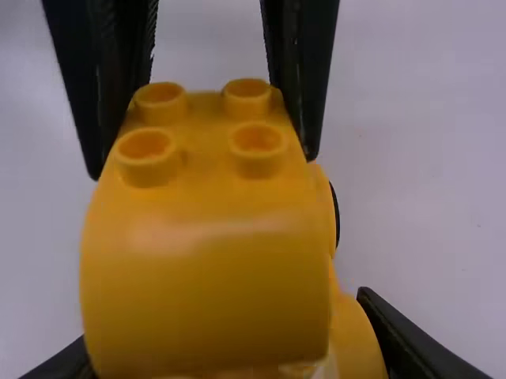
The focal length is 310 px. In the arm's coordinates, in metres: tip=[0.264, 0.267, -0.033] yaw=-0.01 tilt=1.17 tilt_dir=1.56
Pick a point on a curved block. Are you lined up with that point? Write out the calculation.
Curved block: at (206, 293)
Spot straight below the gripper: (256, 306)
Error right in the image ≈ -0.007 m
Error up in the image ≈ -0.018 m (measured in the arm's xy plane; from this camera angle, the point appears above the landing spot)
Image right, in the arm's axes = (cos(yaw), sin(yaw)) = (cos(-0.01), sin(-0.01)) = (1.000, -0.010)
Image up, in the arm's axes = (-sin(yaw), cos(yaw)) = (0.010, 1.000)
Move = error right * image right + error up * image up = -0.007 * (1.000, -0.010) + (-0.018) * (0.010, 1.000) = (-0.007, -0.018) m
Goal = tip + move = (0.264, 0.267) + (-0.007, -0.018) = (0.257, 0.249) m
Distance to move = sqrt((-0.007)^2 + (-0.018)^2) = 0.019 m
Lined up (within 0.02 m)? 0.019 < 0.02, so yes
